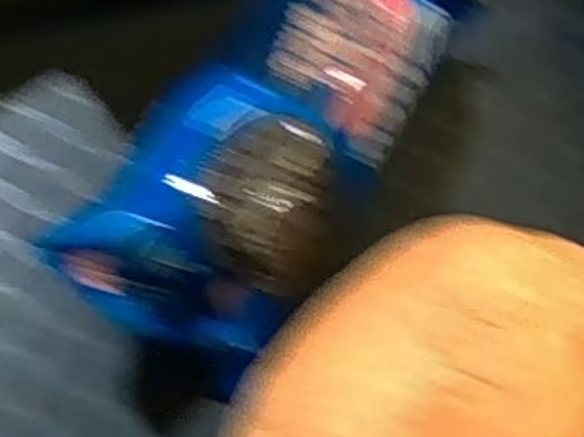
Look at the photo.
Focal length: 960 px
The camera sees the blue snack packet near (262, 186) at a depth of 19 centimetres.
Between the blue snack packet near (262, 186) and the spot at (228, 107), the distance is 2 centimetres.
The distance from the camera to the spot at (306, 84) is 21 centimetres.
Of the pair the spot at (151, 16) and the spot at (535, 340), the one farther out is the spot at (151, 16).
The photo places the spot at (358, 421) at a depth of 16 centimetres.
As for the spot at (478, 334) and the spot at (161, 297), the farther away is the spot at (161, 297).
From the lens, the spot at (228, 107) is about 20 centimetres away.
